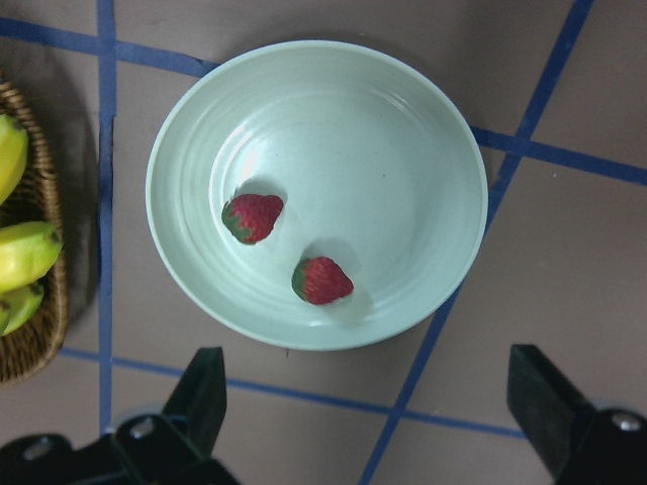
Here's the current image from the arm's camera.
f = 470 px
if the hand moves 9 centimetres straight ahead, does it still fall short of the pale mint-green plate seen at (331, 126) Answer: Yes.
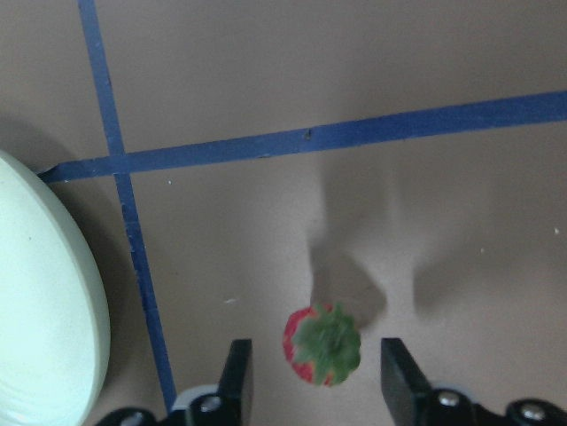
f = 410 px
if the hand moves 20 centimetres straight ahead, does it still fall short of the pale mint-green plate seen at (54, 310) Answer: No.
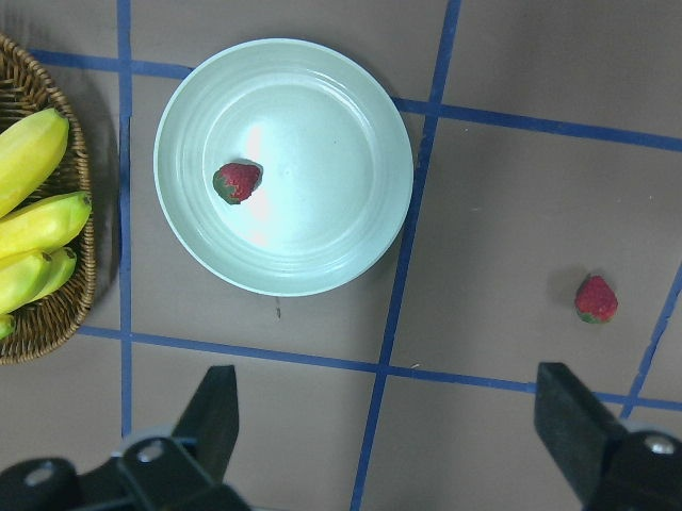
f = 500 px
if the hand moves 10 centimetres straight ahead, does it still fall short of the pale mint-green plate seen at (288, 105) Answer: Yes.
